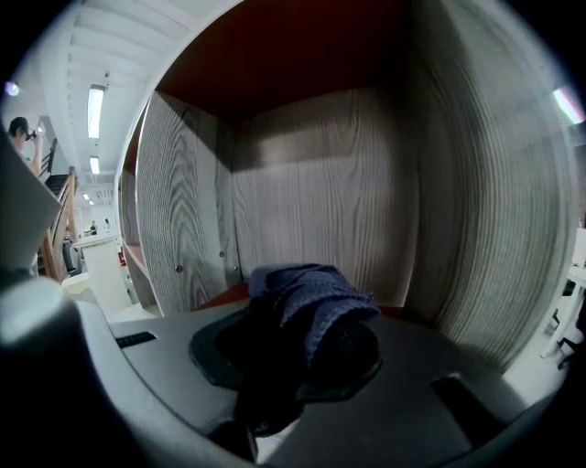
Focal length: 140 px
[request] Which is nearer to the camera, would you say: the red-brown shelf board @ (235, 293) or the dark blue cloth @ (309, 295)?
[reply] The dark blue cloth
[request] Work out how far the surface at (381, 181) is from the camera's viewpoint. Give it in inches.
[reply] Roughly 5.1 inches
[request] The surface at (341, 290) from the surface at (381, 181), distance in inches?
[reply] Roughly 4.8 inches
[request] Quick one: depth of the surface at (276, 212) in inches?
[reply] Roughly 7.4 inches
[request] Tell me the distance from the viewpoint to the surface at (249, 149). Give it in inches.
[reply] Roughly 7.4 inches
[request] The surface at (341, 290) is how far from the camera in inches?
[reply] Roughly 3.1 inches
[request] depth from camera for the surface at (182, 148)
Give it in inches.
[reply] Roughly 5.0 inches
